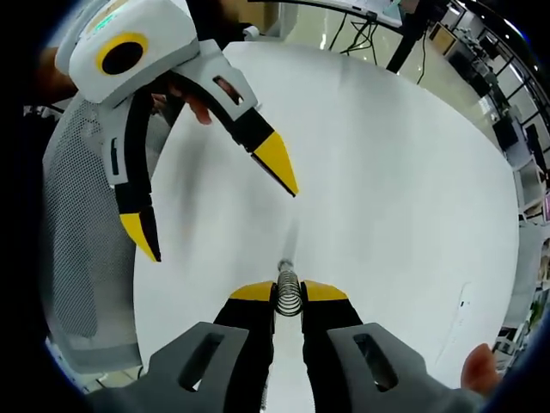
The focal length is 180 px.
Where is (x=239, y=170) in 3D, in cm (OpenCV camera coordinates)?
(-5.2, -4.1, 21.7)

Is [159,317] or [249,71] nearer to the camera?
[159,317]

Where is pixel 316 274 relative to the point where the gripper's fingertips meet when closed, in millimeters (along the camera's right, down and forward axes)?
(36, 17, 68)

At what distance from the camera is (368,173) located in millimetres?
222

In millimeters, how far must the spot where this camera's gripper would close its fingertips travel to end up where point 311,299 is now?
48

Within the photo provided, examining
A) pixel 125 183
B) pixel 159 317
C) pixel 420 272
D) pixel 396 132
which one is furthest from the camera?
pixel 396 132

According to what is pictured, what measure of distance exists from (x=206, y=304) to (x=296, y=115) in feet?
0.901

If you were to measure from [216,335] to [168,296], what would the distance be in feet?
0.627

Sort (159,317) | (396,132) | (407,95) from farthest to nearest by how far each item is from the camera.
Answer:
(407,95) > (396,132) > (159,317)

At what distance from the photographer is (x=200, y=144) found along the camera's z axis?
224 millimetres

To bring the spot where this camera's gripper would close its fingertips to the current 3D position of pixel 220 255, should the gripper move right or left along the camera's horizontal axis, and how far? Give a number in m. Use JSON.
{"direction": "left", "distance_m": 0.074}

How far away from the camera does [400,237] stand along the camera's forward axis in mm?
205

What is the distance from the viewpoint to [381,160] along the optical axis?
0.746 ft

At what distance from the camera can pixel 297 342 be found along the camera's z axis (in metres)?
0.174

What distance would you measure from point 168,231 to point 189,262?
49 mm

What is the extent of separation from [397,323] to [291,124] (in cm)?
32.1

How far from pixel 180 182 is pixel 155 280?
13.5 centimetres

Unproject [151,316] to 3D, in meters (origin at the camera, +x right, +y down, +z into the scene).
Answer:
(-0.183, 0.157, 0.171)

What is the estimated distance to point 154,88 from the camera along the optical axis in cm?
8.6

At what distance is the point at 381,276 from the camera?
0.194m

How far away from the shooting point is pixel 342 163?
0.223 m

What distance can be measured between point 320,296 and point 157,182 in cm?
24.4

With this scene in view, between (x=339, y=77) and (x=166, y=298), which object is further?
(x=339, y=77)

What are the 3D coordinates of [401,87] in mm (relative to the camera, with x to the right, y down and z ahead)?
(262, -255, 271)

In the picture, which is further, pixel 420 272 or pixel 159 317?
pixel 420 272

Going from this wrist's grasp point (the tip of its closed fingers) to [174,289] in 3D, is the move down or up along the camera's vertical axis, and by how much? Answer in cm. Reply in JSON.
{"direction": "down", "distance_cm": 4.5}

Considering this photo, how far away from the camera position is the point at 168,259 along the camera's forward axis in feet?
0.627
